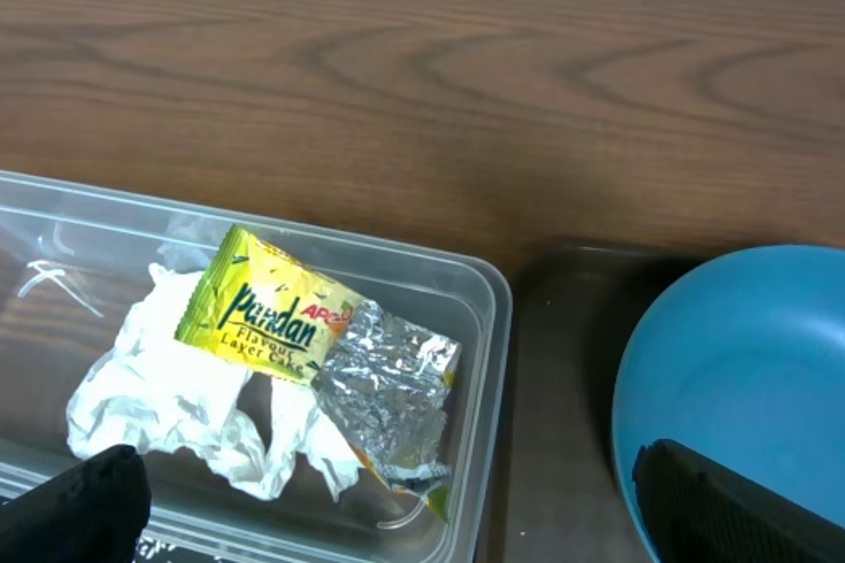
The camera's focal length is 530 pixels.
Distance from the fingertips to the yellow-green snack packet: 6.2 inches.
